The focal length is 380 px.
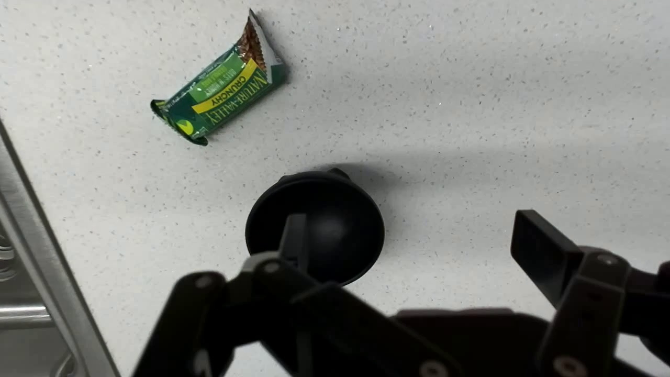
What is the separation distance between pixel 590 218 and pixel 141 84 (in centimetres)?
46.7

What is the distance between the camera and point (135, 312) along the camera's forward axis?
450mm

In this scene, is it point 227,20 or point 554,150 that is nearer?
point 227,20

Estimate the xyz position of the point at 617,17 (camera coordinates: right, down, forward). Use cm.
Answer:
(23.3, -13.9, 31.9)

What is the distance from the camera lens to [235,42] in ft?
1.029

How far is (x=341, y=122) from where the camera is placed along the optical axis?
35.1 centimetres

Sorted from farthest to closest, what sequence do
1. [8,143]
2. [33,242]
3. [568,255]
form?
[33,242] → [8,143] → [568,255]

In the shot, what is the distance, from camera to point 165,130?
1.138 ft

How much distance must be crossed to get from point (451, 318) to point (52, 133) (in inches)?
15.29

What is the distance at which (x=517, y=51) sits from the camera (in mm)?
328

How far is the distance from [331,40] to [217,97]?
0.105 m

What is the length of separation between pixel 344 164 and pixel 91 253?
0.940 feet

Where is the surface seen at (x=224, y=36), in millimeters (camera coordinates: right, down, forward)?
(-93, -120, 311)

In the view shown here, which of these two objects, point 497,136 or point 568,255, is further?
point 497,136

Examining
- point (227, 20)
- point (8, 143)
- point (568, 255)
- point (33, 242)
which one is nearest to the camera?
point (568, 255)

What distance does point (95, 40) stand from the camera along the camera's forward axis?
30.8cm

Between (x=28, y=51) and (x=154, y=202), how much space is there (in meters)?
0.160

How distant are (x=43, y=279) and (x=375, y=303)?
37.3 cm

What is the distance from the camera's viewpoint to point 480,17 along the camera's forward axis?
0.314 m

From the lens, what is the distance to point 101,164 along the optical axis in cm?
36.0

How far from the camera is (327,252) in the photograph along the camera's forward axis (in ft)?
1.229

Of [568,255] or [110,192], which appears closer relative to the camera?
[568,255]

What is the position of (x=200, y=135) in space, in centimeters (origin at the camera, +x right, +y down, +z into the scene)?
(-11.8, -4.1, 32.7)
